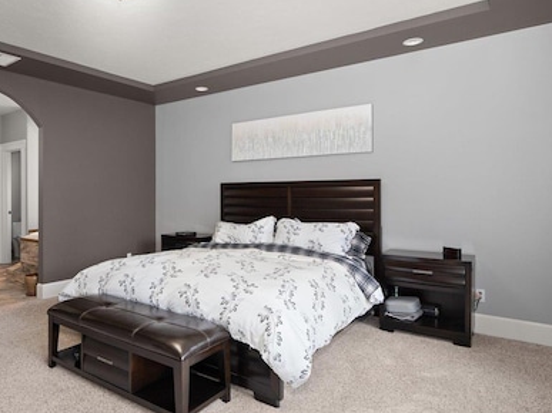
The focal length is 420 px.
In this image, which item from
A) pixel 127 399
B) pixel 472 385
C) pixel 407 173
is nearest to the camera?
pixel 127 399

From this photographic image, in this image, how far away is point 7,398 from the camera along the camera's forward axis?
7.63 feet

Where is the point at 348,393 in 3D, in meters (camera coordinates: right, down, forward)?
(0.42, 1.12, 2.65)

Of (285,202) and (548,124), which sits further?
(285,202)

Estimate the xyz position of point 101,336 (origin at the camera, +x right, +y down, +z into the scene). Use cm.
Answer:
(-104, 78, 242)

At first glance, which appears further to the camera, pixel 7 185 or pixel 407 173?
pixel 7 185

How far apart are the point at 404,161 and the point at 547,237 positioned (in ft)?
4.10

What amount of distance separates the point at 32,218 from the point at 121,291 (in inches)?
189

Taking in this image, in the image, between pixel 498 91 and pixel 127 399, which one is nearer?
pixel 127 399

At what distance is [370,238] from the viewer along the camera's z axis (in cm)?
422

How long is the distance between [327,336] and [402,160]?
2.09 metres

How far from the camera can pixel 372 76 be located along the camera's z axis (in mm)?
4317

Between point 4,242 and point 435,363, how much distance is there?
6896mm

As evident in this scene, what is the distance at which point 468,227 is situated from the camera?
3938mm

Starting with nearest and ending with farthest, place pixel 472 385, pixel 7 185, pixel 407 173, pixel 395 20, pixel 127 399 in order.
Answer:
pixel 127 399 → pixel 472 385 → pixel 395 20 → pixel 407 173 → pixel 7 185

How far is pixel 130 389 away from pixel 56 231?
2.99 metres

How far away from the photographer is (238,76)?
15.4ft

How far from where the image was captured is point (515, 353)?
11.3 feet

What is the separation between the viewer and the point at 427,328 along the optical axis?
3686mm

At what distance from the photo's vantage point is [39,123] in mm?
4451

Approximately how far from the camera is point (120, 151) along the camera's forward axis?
5.44m

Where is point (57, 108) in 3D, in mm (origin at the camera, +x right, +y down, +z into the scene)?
(-2563, -1147, 4632)

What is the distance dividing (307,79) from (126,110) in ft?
8.20
